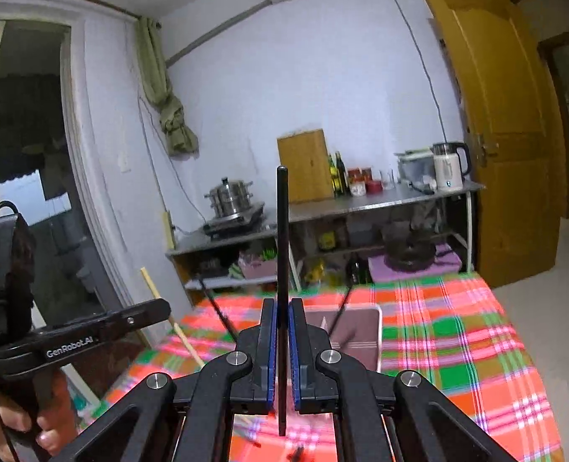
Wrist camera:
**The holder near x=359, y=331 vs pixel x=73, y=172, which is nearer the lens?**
The nearer one is the holder near x=359, y=331.

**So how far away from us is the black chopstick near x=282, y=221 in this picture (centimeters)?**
It's 9.8 cm away.

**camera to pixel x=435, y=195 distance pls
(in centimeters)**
108.2 cm, roughly.

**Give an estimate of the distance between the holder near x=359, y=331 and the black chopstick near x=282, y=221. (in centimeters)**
Around 25.3 cm.

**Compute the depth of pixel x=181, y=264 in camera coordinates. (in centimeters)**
I'd say 155.1 cm.

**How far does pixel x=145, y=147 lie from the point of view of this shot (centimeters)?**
139.5 cm, roughly.

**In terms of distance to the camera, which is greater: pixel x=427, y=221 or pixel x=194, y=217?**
Pixel x=194, y=217, by depth.

